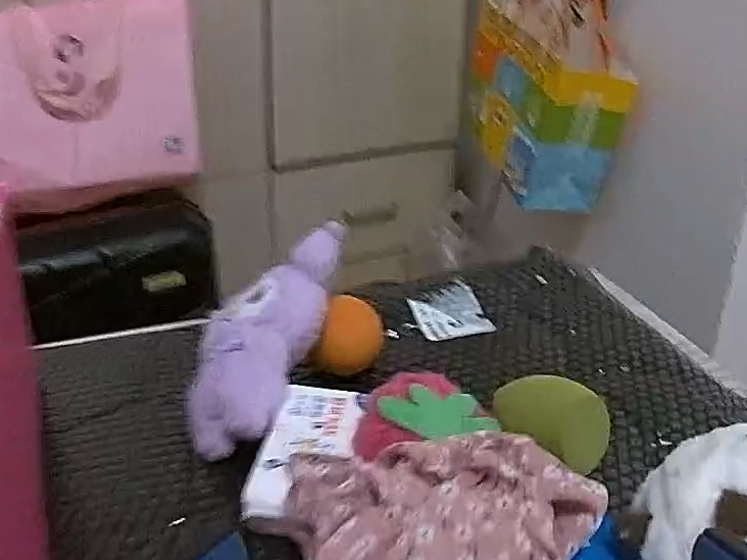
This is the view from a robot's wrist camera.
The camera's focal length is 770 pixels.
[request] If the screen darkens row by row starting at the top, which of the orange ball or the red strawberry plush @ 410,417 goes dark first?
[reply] the orange ball
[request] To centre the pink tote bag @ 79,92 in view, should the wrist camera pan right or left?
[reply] left
